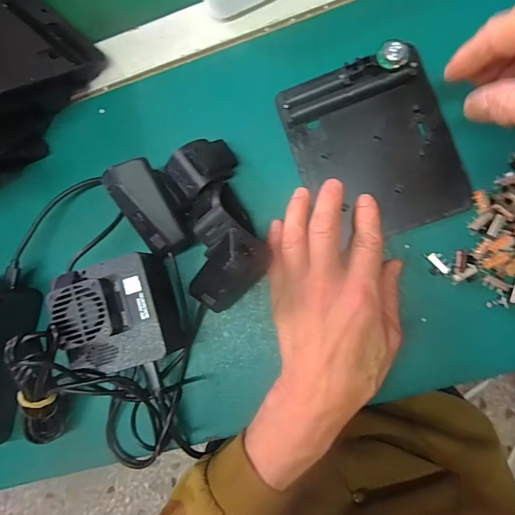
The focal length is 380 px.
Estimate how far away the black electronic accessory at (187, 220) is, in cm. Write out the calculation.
Opposite edges: (127, 160), (234, 304)
Real size: about 12.5 cm
Size in pixels = sqrt((234 - 127)^2 + (304 - 160)^2) = 179 px
Distance from the camera = focal length * real size / size in pixels = 380 * 12.5 / 179 = 26.5 cm
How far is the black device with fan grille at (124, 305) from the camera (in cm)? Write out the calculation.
Opposite edges: (51, 323), (173, 288)
Real size: about 9.2 cm
Size in pixels = sqrt((173 - 51)^2 + (323 - 288)^2) = 127 px
Distance from the camera = focal length * real size / size in pixels = 380 * 9.2 / 127 = 27.5 cm
